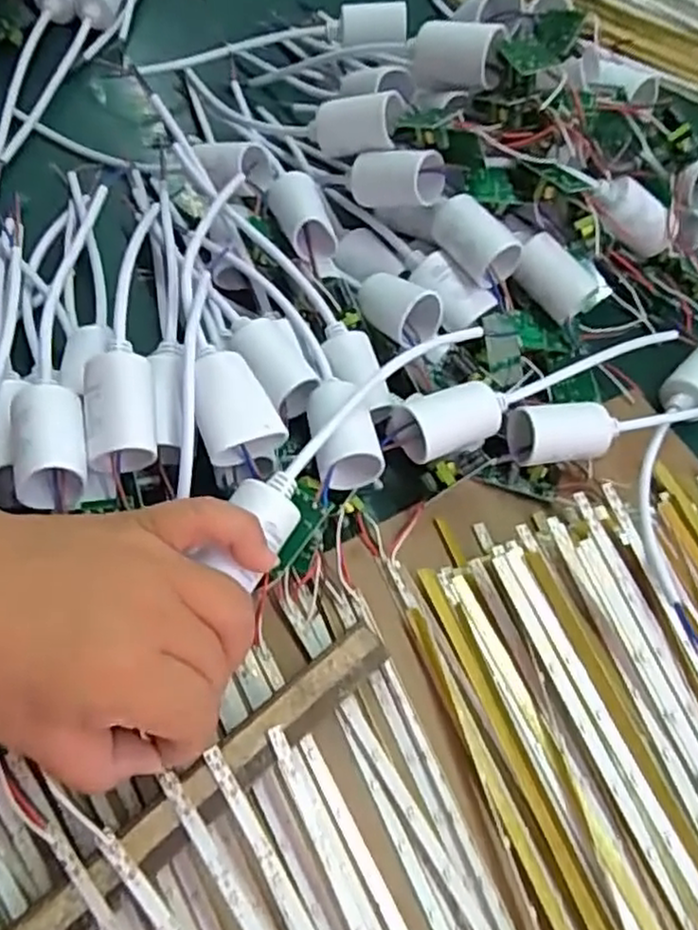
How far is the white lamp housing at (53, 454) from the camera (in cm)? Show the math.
Edges: (46, 381), (51, 511)
Real size: about 5.2 cm
Apparent size = sqrt((51 - 46)^2 + (511 - 381)^2) = 130 px
Focal length: about 710 px
Depth = focal length * real size / apparent size = 710 * 5.2 / 130 = 28.4 cm
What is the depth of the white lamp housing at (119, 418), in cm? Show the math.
Edges: (115, 346), (125, 473)
Real size: about 5.2 cm
Apparent size = sqrt((125 - 115)^2 + (473 - 346)^2) = 127 px
Depth = focal length * real size / apparent size = 710 * 5.2 / 127 = 29.1 cm
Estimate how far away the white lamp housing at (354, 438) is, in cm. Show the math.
Edges: (329, 377), (353, 491)
Real size: about 5.2 cm
Apparent size = sqrt((353 - 329)^2 + (491 - 377)^2) = 116 px
Depth = focal length * real size / apparent size = 710 * 5.2 / 116 = 31.8 cm
